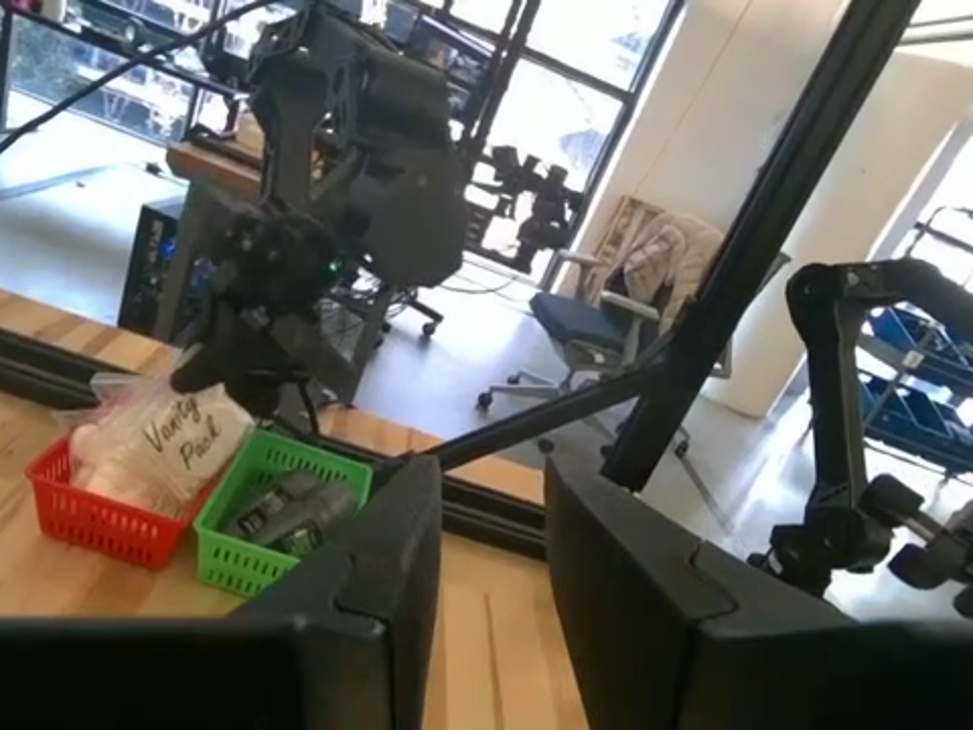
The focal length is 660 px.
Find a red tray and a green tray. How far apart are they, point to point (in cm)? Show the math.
Red tray: at (88, 520), depth ≈ 45.1 cm
Green tray: at (238, 566), depth ≈ 46.4 cm
Gap across the image ≈ 10.6 cm
Depth gap = 46.4 − 45.1 = 1.3 cm
Straight-line distance = √(gap across the image² + depth gap²) = √(10.6² + 1.3²) = 10.7 cm
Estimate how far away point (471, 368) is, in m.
3.423
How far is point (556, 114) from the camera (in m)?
4.376
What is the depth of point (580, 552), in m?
0.086
